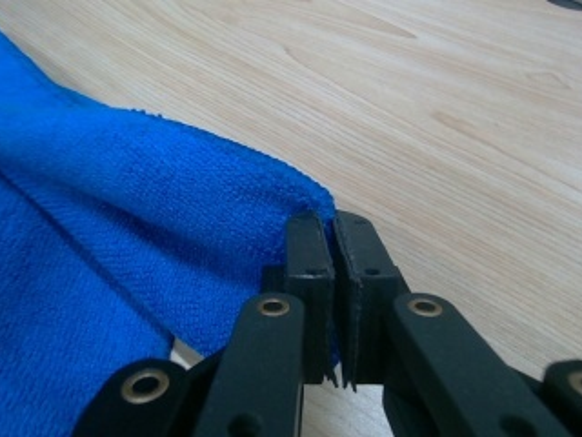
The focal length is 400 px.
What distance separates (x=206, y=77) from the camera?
0.690 ft

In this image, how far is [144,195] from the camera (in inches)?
4.86

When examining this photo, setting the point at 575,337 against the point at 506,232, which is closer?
the point at 575,337

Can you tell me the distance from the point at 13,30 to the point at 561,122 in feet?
1.018

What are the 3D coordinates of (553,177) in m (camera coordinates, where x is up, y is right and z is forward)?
(0.018, 0.114, 0.171)

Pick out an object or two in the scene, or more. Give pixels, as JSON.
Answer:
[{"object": "cloth", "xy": [86, 199]}]

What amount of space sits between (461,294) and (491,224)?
35 mm

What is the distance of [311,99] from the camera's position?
200 mm

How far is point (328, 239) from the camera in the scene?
0.101 m

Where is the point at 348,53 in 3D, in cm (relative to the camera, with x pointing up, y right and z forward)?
(9.2, 3.2, 21.9)

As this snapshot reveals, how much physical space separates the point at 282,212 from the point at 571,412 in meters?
0.078

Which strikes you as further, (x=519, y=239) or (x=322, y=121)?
(x=322, y=121)

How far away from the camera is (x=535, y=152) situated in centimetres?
17.9

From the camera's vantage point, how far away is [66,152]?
139 mm

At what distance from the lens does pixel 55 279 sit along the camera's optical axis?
0.447 ft

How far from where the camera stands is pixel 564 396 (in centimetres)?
5.2

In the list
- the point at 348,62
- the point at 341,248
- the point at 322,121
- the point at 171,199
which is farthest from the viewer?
the point at 348,62

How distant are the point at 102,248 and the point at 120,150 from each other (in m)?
0.038
